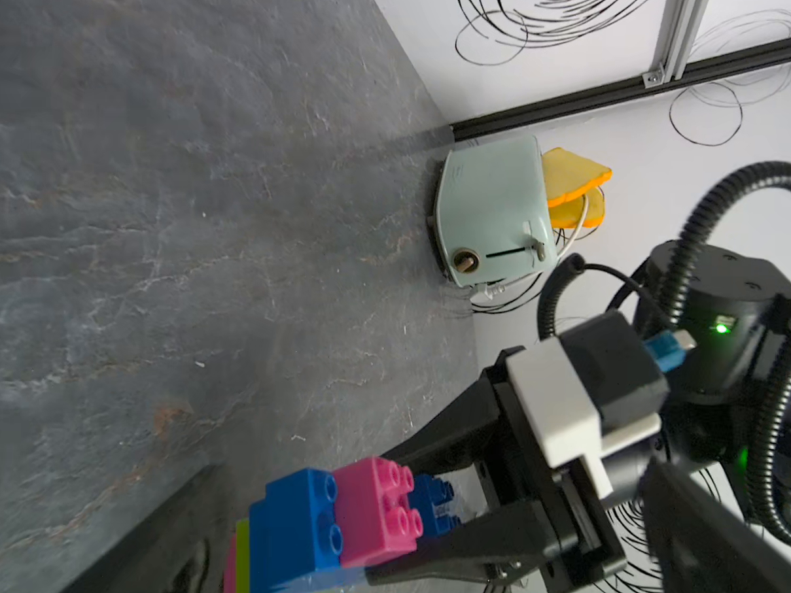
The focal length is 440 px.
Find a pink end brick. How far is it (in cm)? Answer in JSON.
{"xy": [381, 525], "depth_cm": 16.2}
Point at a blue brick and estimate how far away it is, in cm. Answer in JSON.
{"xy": [298, 538], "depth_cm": 15.7}
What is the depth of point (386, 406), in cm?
40.5
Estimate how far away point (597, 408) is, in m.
0.14
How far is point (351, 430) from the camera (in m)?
0.34
